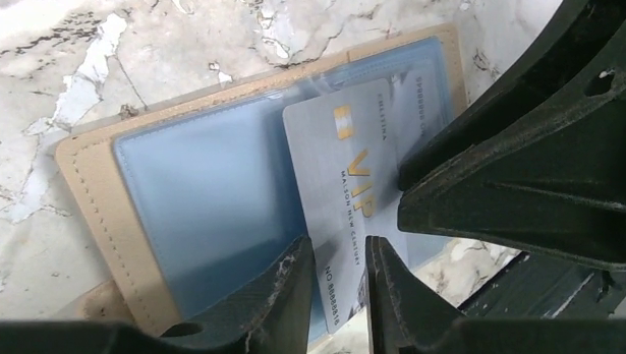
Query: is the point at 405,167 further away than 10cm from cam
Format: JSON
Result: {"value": true}
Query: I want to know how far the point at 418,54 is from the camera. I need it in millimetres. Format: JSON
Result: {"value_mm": 184}
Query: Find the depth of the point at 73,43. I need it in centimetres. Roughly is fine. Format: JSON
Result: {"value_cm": 12}
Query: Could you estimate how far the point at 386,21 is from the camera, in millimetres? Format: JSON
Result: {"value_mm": 179}
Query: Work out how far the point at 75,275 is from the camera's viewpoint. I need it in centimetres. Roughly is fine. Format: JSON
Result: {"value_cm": 13}
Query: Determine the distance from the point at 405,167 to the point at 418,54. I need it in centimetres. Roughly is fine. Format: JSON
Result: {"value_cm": 5}
